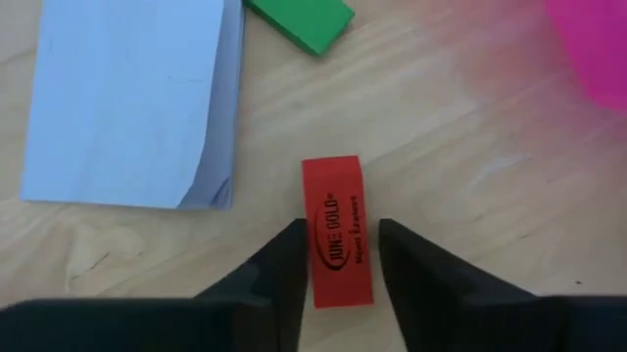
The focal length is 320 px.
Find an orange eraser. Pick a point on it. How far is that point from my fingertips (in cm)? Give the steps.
Where the fingertips would meet: pixel (345, 233), depth ~ 11.0 cm
Orange eraser: pixel (339, 232), depth ~ 9.9 cm
Forward = object depth - fingertip depth = 9.9 - 11.0 = -1.1 cm
Right of the fingertips ~ -0.3 cm
Down from the fingertips ~ -0.2 cm
Straight-line distance = sqrt(forward**2 + right**2 + down**2) = sqrt((-1.1)**2 + (-0.3)**2 + (-0.2)**2) = 1.2 cm
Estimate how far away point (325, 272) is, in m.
0.099
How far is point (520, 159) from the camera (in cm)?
10.9
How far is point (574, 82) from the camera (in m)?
0.110
